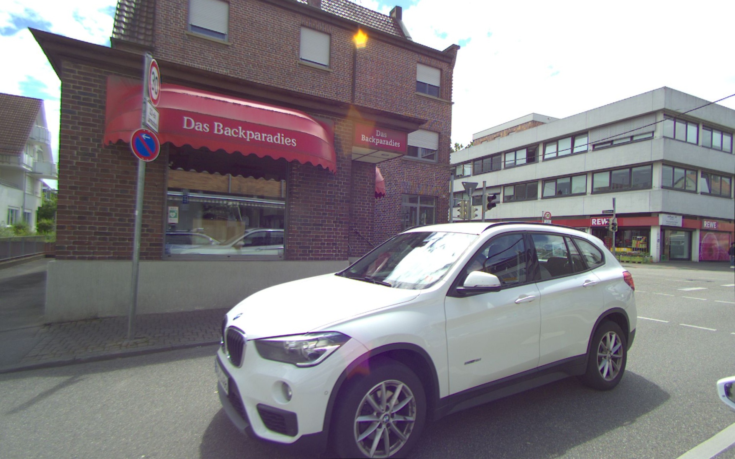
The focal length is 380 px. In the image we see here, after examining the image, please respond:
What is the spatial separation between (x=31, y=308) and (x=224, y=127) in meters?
4.96

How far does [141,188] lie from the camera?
629 centimetres

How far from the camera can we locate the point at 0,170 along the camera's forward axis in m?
32.1

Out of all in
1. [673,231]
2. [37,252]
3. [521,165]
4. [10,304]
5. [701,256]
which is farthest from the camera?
[521,165]

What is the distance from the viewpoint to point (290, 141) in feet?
21.6

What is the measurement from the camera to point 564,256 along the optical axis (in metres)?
3.55

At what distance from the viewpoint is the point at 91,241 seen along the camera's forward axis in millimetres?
6009

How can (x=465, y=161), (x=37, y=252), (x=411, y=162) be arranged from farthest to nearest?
(x=465, y=161), (x=37, y=252), (x=411, y=162)

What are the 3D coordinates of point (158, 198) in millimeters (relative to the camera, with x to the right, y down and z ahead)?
(-3637, -559, 6462)

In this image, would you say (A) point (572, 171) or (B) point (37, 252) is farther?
(A) point (572, 171)

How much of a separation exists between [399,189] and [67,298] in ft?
42.1

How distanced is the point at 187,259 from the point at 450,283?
5.37 metres

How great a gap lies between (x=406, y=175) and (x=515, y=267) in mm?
13524

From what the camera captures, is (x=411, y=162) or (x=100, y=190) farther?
(x=411, y=162)

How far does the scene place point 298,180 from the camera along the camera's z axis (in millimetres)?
7674

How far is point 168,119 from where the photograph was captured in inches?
215

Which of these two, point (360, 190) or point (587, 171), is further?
point (587, 171)

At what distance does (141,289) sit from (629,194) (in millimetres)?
33116

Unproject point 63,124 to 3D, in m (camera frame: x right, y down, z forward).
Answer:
(-4.74, -1.61, 5.83)

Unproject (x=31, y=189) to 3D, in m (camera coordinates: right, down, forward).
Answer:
(-32.11, -3.87, 35.77)

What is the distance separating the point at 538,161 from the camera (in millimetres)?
37013

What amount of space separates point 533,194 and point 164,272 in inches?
1737

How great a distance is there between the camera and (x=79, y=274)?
590 centimetres
